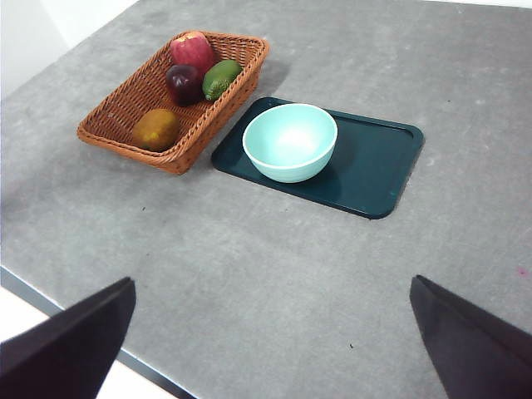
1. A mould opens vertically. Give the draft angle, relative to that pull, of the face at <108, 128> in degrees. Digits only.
20
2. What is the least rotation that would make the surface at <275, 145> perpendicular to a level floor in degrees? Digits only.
40
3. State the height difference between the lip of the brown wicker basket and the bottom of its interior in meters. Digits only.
0.053
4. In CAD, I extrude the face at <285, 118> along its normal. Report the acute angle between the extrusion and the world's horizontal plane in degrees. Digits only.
27
